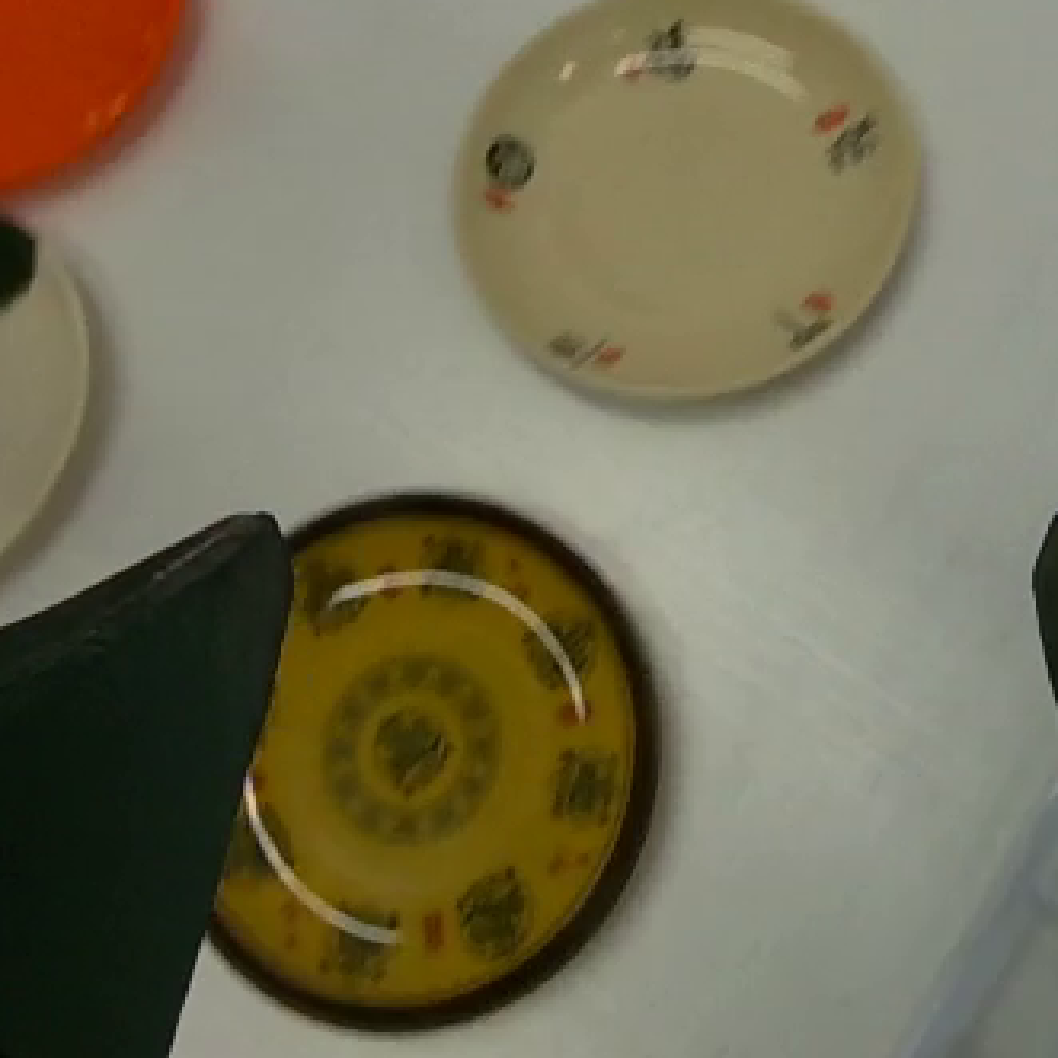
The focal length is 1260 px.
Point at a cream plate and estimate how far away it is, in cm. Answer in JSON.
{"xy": [688, 174], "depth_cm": 42.6}
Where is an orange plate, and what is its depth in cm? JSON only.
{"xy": [1, 23], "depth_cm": 49.0}
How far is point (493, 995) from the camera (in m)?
0.344
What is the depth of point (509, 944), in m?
0.350
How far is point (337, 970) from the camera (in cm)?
35.5
